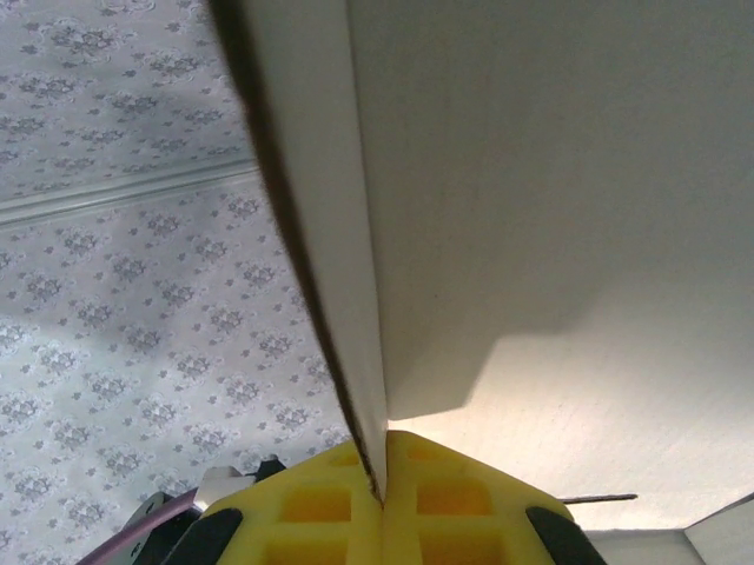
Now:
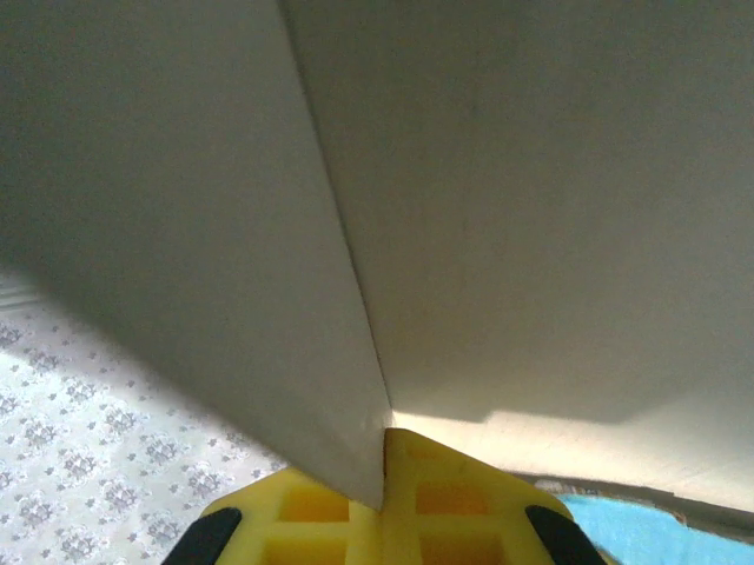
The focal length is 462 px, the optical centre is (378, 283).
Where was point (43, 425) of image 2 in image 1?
out of view
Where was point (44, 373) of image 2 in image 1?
out of view
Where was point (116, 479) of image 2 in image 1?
[63, 419]
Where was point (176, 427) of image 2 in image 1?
[121, 362]
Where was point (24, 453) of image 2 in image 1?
out of view
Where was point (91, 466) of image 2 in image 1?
[32, 409]
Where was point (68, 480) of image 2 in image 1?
[9, 426]
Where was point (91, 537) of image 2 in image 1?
[46, 477]
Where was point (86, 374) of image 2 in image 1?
[8, 316]
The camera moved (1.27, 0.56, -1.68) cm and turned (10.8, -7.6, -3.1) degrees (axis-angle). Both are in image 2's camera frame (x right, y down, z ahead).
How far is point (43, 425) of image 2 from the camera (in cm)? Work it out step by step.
In image 1: out of view, so can't triangulate
Depth by eye ≈ 74.2 cm
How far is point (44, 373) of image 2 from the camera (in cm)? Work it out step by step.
In image 1: out of view, so can't triangulate
Depth by eye ≈ 76.6 cm
